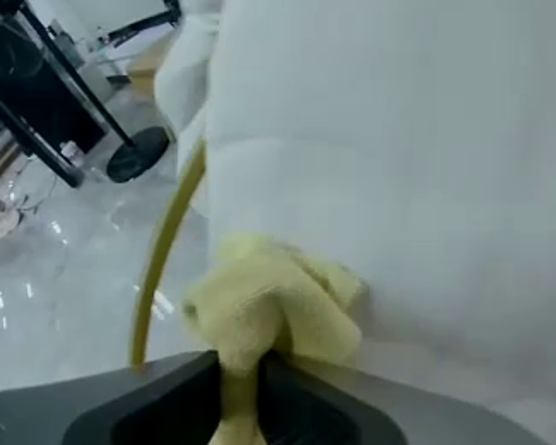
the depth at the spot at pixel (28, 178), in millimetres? 1586 millimetres.
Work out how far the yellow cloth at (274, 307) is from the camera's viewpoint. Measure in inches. 3.8 inches.
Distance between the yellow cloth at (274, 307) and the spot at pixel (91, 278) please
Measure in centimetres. 113.1 centimetres.
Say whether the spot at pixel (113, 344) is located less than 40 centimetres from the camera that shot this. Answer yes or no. No.
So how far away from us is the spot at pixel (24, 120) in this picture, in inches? 40.1 inches.
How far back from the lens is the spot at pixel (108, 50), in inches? 72.1 inches.
